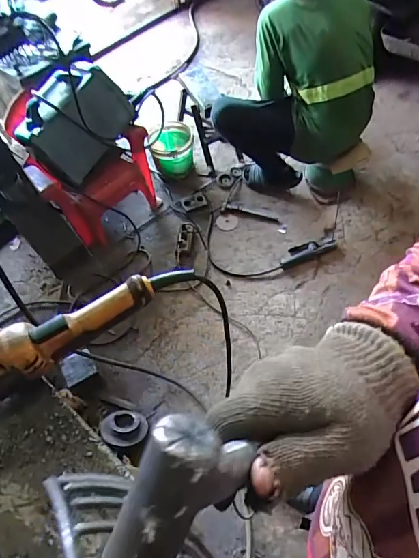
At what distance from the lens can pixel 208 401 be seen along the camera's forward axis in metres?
1.289

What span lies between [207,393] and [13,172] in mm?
983

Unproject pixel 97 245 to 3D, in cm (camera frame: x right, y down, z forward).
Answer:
(-44.4, -13.4, 162.9)

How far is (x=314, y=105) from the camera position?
1361 millimetres

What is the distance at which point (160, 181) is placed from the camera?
5.750 ft

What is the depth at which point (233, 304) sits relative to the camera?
1.472 meters

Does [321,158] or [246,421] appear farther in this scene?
[321,158]

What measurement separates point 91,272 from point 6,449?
4.056 feet

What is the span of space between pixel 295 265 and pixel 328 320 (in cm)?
23.8

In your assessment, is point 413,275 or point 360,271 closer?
point 413,275

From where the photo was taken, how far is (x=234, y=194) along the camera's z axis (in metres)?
1.718

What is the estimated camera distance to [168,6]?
2254 mm

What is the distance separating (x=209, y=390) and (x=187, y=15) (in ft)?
5.872

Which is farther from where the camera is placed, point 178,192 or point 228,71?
point 228,71

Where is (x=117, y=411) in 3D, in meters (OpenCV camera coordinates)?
(-0.284, 0.407, 1.265)

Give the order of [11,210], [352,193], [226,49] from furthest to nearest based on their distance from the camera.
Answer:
[226,49]
[352,193]
[11,210]

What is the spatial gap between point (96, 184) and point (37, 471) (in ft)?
4.097

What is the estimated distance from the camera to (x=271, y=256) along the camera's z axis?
5.158 feet

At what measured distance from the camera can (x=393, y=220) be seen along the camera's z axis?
5.223ft

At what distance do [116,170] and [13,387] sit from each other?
127.1 cm

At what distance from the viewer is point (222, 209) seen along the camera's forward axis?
1.696 meters

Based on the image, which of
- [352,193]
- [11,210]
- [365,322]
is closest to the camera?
[365,322]

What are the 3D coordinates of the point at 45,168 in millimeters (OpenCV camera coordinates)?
(-566, -380, 1420)
